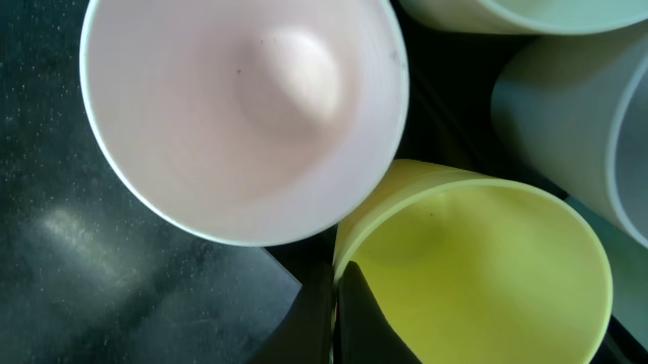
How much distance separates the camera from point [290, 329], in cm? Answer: approximately 6 cm
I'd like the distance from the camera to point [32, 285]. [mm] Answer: approximately 193 mm
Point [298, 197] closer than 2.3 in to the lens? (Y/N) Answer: N
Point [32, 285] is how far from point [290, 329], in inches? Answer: approximately 8 in
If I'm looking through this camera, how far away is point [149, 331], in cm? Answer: approximately 20 cm
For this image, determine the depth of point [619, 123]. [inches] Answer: approximately 3 in
